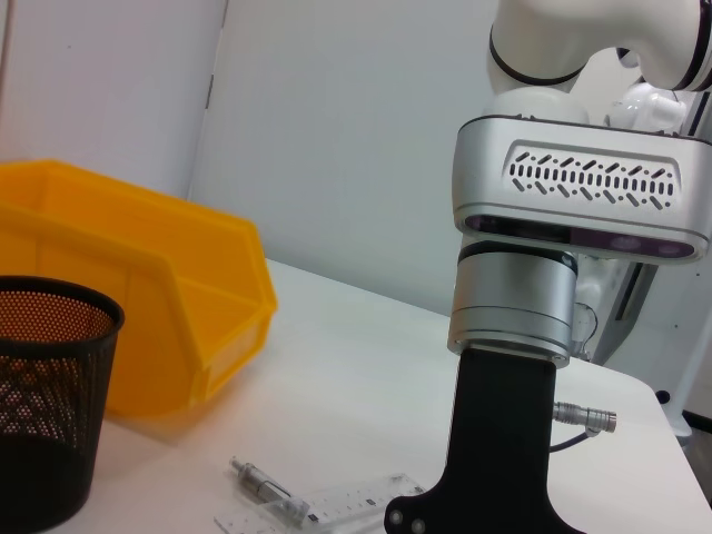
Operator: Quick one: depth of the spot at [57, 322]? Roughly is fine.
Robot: About 37cm from the camera.
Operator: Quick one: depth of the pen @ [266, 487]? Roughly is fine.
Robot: About 40cm from the camera.
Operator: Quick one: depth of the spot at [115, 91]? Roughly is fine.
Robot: About 65cm from the camera.
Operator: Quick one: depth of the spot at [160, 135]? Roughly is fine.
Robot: About 78cm from the camera.
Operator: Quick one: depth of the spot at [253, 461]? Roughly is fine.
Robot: About 44cm from the camera.
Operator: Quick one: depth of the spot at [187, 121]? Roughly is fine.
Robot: About 84cm from the camera.
